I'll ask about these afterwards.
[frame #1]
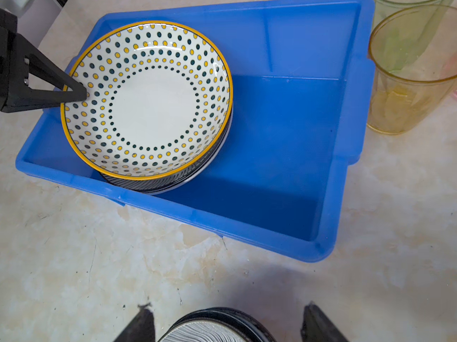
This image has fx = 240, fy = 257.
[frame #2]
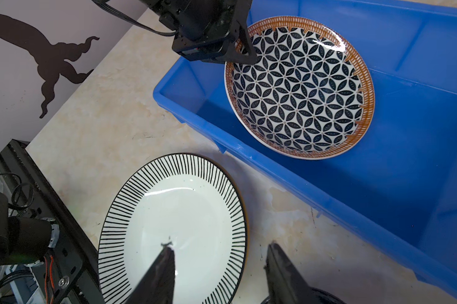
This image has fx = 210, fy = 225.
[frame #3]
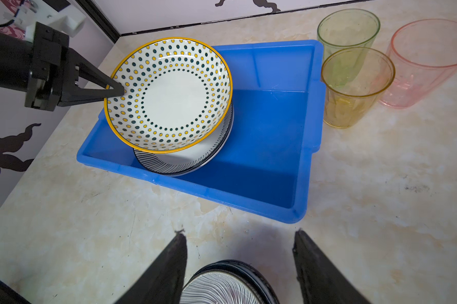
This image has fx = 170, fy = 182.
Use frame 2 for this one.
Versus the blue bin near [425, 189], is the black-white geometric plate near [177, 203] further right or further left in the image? left
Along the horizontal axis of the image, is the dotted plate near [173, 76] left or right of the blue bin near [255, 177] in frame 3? left
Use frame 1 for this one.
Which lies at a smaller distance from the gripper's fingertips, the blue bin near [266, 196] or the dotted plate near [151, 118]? blue bin
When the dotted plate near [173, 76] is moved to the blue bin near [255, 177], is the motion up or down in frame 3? down
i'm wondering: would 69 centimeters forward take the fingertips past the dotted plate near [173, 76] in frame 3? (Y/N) Y
